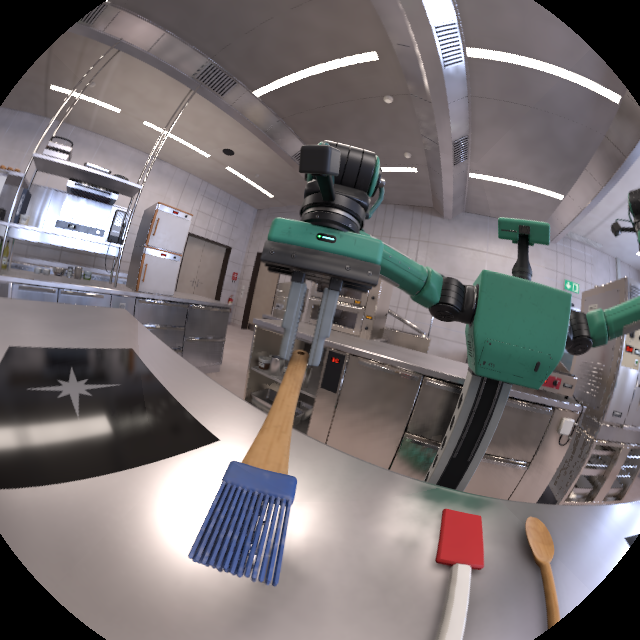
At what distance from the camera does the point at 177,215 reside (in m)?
1.826

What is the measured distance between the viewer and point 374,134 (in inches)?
95.37

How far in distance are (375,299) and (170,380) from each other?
73.87 inches

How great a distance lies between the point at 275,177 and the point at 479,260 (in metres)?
4.439

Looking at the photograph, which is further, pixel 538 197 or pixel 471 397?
pixel 538 197

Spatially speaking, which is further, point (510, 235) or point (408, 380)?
point (408, 380)

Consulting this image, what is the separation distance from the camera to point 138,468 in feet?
0.503

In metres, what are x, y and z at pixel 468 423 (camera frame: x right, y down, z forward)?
(0.554, 0.386, 0.682)

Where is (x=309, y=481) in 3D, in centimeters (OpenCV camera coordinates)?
(-1.2, 18.9, 22.6)

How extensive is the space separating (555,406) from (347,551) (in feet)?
4.851

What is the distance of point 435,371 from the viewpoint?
3.763ft

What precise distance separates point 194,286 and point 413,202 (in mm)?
5592

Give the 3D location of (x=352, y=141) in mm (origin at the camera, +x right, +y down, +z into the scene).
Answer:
(480, -2635, 2695)

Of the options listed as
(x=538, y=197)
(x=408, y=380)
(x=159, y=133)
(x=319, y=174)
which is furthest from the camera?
(x=159, y=133)

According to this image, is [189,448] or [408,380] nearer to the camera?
[189,448]

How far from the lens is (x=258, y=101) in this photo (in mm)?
1994

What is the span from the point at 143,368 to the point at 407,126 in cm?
341.2

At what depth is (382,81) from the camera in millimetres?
1451

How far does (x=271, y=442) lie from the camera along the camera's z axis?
11.7 cm

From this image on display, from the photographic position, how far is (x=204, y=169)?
3993mm

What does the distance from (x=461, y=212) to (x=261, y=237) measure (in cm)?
511.4

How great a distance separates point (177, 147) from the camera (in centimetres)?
302.5

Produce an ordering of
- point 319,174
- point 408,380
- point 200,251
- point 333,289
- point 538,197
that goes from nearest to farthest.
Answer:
1. point 319,174
2. point 333,289
3. point 408,380
4. point 538,197
5. point 200,251
